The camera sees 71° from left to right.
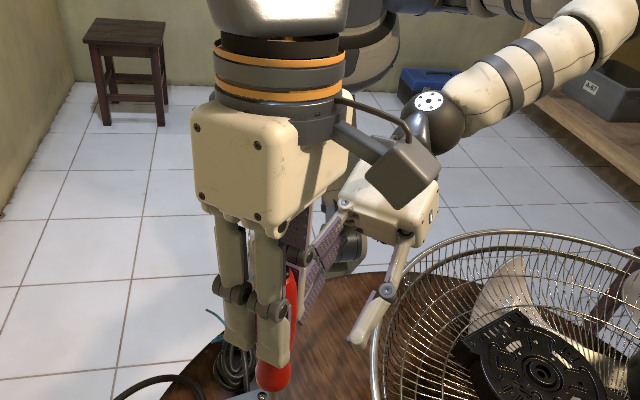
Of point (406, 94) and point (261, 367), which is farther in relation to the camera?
point (406, 94)

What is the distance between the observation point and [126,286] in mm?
1335

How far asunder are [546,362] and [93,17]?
8.043ft

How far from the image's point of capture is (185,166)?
1872mm

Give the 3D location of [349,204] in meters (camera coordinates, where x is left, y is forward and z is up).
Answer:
(-0.027, 0.415, -0.004)

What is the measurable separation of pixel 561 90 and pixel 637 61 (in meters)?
0.474

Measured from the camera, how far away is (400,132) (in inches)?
17.49

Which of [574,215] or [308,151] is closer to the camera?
[308,151]

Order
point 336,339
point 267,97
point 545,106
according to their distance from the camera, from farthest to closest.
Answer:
1. point 545,106
2. point 336,339
3. point 267,97

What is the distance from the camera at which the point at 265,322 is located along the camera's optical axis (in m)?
0.258

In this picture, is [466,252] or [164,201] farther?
[164,201]

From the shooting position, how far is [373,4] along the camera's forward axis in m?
0.705

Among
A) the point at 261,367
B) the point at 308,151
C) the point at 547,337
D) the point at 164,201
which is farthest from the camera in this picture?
the point at 164,201

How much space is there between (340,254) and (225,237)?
765 mm

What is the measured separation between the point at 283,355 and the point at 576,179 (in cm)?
231.0

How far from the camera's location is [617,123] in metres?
2.181

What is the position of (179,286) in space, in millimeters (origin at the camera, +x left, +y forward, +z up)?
(427, 1360, -263)

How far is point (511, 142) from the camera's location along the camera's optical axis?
2431mm

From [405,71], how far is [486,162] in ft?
2.499

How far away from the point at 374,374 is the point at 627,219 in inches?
80.72

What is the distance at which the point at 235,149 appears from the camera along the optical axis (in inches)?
7.87

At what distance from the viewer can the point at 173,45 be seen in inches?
92.92

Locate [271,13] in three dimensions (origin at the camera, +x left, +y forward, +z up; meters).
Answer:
(0.020, 0.188, 0.078)
